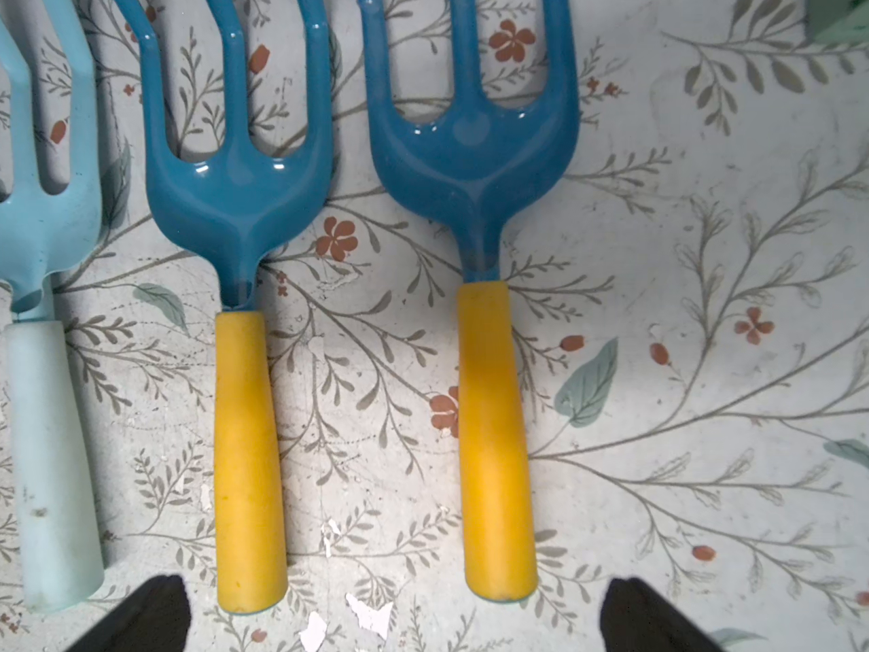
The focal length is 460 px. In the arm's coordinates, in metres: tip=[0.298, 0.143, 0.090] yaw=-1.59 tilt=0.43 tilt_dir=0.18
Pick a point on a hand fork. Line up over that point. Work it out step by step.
Hand fork: pixel (467, 168)
Going straight down, the gripper lands at: (425, 470)
Error right in the image ≈ 0.015 m
Error up in the image ≈ 0.105 m
Image right, in the arm's axes = (cos(yaw), sin(yaw)) = (cos(-1.59), sin(-1.59)) = (-0.019, -1.000)
Image up, in the arm's axes = (-sin(yaw), cos(yaw)) = (1.000, -0.019)
Move = error right · image right + error up · image up = 0.015 · (-0.019, -1.000) + 0.105 · (1.000, -0.019) = (0.105, -0.017) m
New position = tip + move = (0.298, 0.143) + (0.105, -0.017) = (0.403, 0.126) m
Length of the move = √(0.105² + (-0.017)²) = 0.106 m
Lined up before the move (within 0.02 m)? 0.106 ≥ 0.02, so no
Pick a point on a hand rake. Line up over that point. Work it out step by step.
Hand rake: pixel (231, 205)
Going straight down, the gripper lands at: (425, 470)
Error right in the image ≈ -0.073 m
Error up in the image ≈ 0.096 m
Image right, in the arm's axes = (cos(yaw), sin(yaw)) = (cos(-1.59), sin(-1.59)) = (-0.019, -1.000)
Image up, in the arm's axes = (-sin(yaw), cos(yaw)) = (1.000, -0.019)
Move = error right · image right + error up · image up = -0.073 · (-0.019, -1.000) + 0.096 · (1.000, -0.019) = (0.097, 0.071) m
New position = tip + move = (0.298, 0.143) + (0.097, 0.071) = (0.395, 0.214) m
Length of the move = √(0.097² + 0.071²) = 0.120 m
Lined up before the move (within 0.02 m)? 0.120 ≥ 0.02, so no
